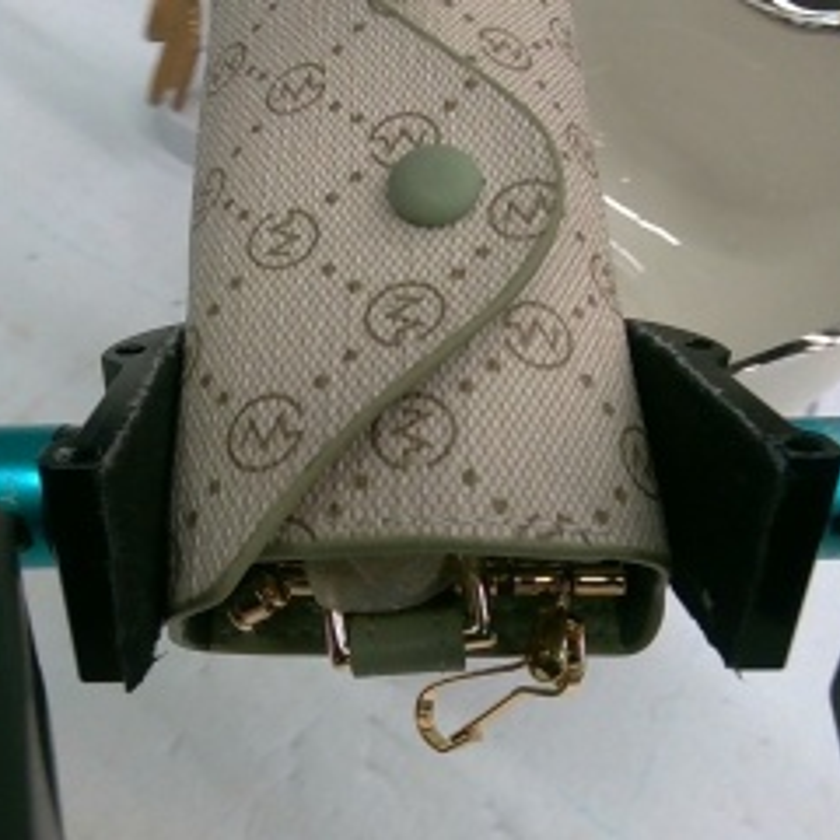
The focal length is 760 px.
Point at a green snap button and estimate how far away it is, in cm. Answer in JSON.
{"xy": [435, 180], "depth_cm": 9.0}
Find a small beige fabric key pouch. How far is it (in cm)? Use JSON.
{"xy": [411, 449], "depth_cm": 8.3}
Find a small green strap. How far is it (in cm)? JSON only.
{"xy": [404, 642], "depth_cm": 8.5}
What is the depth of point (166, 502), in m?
0.089
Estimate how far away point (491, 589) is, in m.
0.086
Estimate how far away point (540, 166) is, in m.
0.092
